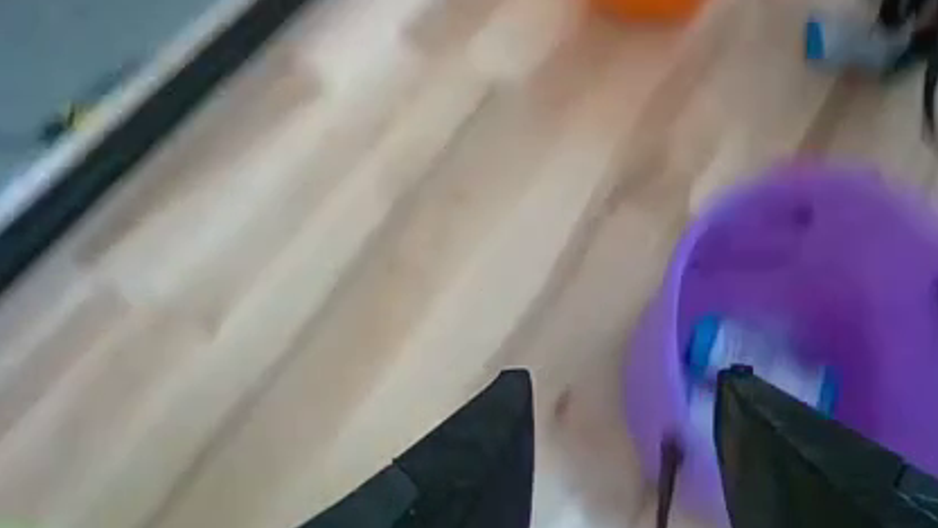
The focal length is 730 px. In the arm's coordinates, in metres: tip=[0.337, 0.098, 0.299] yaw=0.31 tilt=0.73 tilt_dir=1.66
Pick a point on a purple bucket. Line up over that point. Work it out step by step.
Purple bucket: at (821, 251)
Going straight down, the gripper lands at: (472, 508)
Gap right in the image ≈ 0.178 m
Gap up in the image ≈ 0.131 m
Image right, in the arm's axes = (cos(yaw), sin(yaw)) = (cos(0.31), sin(0.31)) = (0.952, 0.305)
Image up, in the arm's axes = (-sin(yaw), cos(yaw)) = (-0.305, 0.952)
Move = gap right * image right + gap up * image up = 0.178 * (0.952, 0.305) + 0.131 * (-0.305, 0.952) = (0.130, 0.179) m
New position = tip + move = (0.337, 0.098) + (0.130, 0.179) = (0.467, 0.277) m
Length of the move = sqrt(0.130^2 + 0.179^2) = 0.221 m
Lined up before moving (within 0.02 m)? 0.221 >= 0.02, so no
